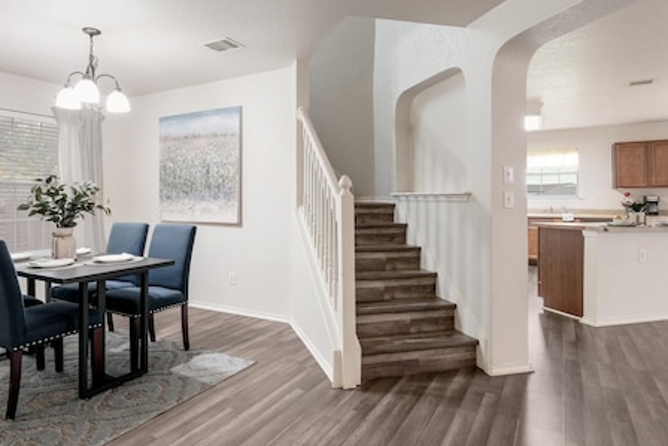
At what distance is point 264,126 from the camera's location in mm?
4216

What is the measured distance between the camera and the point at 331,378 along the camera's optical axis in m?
2.81

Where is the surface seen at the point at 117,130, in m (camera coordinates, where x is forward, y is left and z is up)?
(5.00, 2.68, 1.15)

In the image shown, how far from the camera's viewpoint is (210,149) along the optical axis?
448 cm

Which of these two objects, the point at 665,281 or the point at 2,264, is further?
the point at 665,281

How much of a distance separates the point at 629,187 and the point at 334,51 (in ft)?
18.0

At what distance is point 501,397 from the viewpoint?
2.68 m

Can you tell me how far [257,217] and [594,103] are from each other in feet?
15.4

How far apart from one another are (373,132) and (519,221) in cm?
264

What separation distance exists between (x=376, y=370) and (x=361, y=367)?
0.12 metres

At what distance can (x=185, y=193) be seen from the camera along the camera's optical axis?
4.67m

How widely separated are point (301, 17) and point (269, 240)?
2.20m

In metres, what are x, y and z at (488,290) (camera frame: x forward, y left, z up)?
(3.02, -1.05, -0.45)

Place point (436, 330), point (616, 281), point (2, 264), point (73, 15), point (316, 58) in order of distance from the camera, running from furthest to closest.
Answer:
point (316, 58) > point (616, 281) > point (436, 330) > point (73, 15) > point (2, 264)

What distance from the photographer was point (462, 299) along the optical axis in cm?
334

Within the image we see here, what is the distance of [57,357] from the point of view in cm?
283

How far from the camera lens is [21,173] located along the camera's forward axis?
4174 millimetres

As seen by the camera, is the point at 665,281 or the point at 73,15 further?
the point at 665,281

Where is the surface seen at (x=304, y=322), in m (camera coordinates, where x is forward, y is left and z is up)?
(3.63, 0.26, -0.84)

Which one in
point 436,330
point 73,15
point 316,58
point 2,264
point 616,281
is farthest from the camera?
point 316,58

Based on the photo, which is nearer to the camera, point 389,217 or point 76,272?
point 76,272

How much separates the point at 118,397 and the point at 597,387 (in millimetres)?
2979

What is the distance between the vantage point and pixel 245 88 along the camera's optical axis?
4.30 meters
